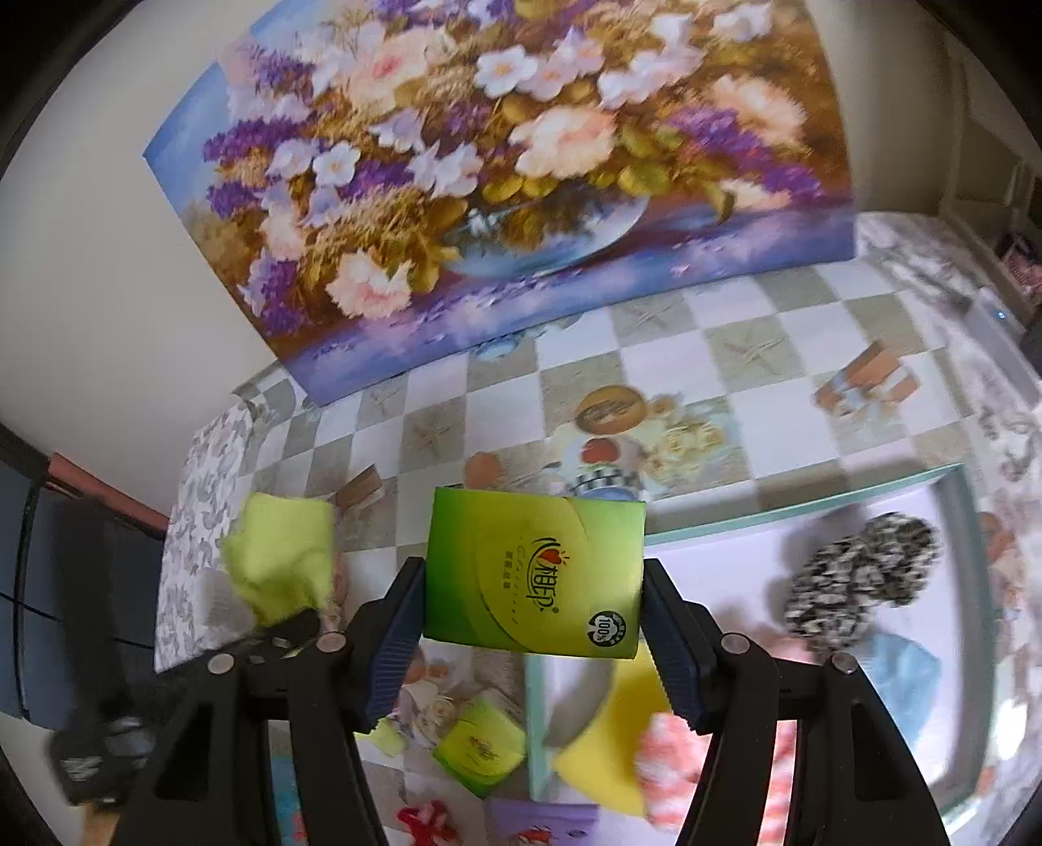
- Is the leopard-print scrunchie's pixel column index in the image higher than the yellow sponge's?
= yes
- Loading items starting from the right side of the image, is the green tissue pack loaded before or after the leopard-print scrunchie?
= after
